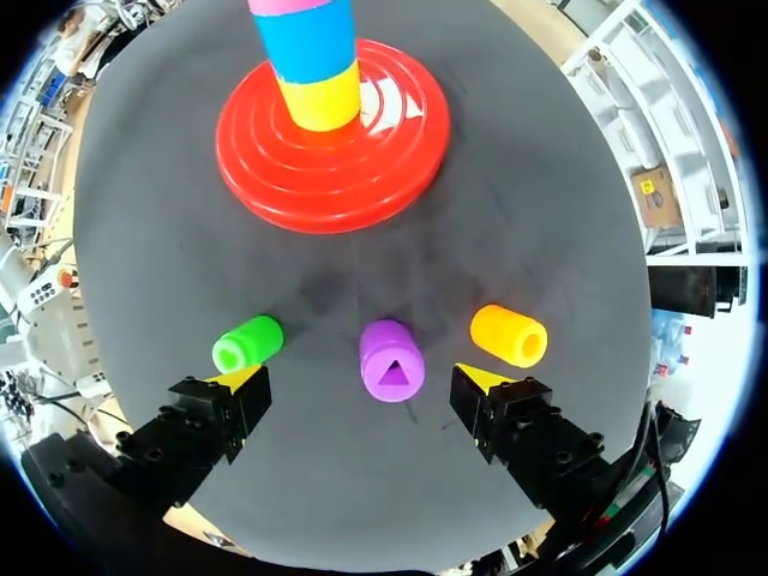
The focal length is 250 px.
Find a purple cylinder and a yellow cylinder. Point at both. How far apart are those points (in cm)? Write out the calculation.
Purple cylinder: at (393, 371), depth ≈ 11.8 cm
Yellow cylinder: at (508, 335), depth ≈ 12.3 cm
Offset across the image ≈ 6.6 cm
Depth offset = 12.3 - 11.8 = 0.5 cm
Total distance = sqrt(offset across the image^2 + depth offset^2) = sqrt(6.6^2 + 0.5^2) = 6.6 cm
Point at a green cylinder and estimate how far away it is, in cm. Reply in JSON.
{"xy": [249, 345], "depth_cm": 12.1}
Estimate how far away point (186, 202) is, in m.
0.16
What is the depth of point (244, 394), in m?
0.08
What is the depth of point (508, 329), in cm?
12.5
